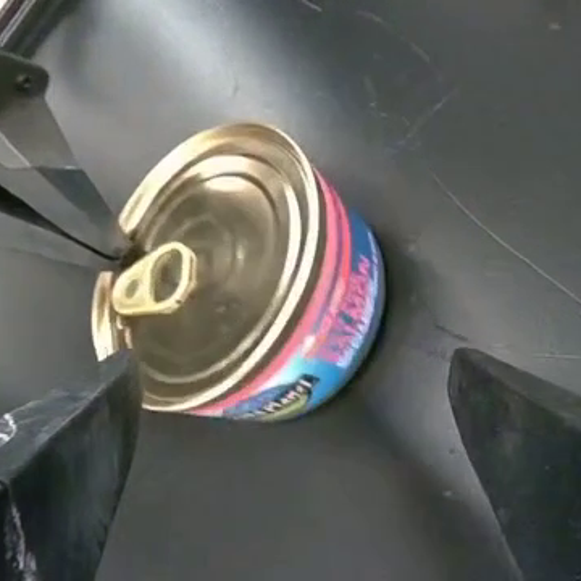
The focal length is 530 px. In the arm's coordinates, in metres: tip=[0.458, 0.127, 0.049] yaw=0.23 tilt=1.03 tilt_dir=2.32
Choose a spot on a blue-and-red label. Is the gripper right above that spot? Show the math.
Blue-and-red label: pixel (317, 362)
Going straight down, the gripper lands at: (411, 420)
Error right in the image ≈ -0.012 m
Error up in the image ≈ 0.012 m
Image right, in the arm's axes = (cos(yaw), sin(yaw)) = (cos(0.23), sin(0.23)) = (0.974, 0.228)
Image up, in the arm's axes = (-sin(yaw), cos(yaw)) = (-0.228, 0.974)
Move = error right * image right + error up * image up = -0.012 * (0.974, 0.228) + 0.012 * (-0.228, 0.974) = (-0.014, 0.009) m
Goal = tip + move = (0.458, 0.127) + (-0.014, 0.009) = (0.444, 0.136) m
Length of the move = sqrt((-0.014)^2 + 0.009^2) = 0.017 m
Lined up (within 0.02 m)? 0.017 < 0.02, so yes
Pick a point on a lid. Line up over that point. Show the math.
Lid: pixel (223, 200)
Going straight down, the gripper lands at: (411, 420)
Error right in the image ≈ -0.027 m
Error up in the image ≈ 0.058 m
Image right, in the arm's axes = (cos(yaw), sin(yaw)) = (cos(0.23), sin(0.23)) = (0.974, 0.228)
Image up, in the arm's axes = (-sin(yaw), cos(yaw)) = (-0.228, 0.974)
Move = error right * image right + error up * image up = -0.027 * (0.974, 0.228) + 0.058 * (-0.228, 0.974) = (-0.040, 0.050) m
Goal = tip + move = (0.458, 0.127) + (-0.040, 0.050) = (0.418, 0.177) m
Length of the move = sqrt((-0.040)^2 + 0.050^2) = 0.064 m
Lined up before the move (within 0.02 m)? 0.064 >= 0.02, so no
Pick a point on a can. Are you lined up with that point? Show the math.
Can: pixel (252, 344)
Going straight down, the gripper lands at: (411, 420)
Error right in the image ≈ -0.019 m
Error up in the image ≈ 0.014 m
Image right, in the arm's axes = (cos(yaw), sin(yaw)) = (cos(0.23), sin(0.23)) = (0.974, 0.228)
Image up, in the arm's axes = (-sin(yaw), cos(yaw)) = (-0.228, 0.974)
Move = error right * image right + error up * image up = -0.019 * (0.974, 0.228) + 0.014 * (-0.228, 0.974) = (-0.022, 0.009) m
Goal = tip + move = (0.458, 0.127) + (-0.022, 0.009) = (0.436, 0.136) m
Length of the move = sqrt((-0.022)^2 + 0.009^2) = 0.024 m
Lined up (within 0.02 m)? 0.024 >= 0.02, so no
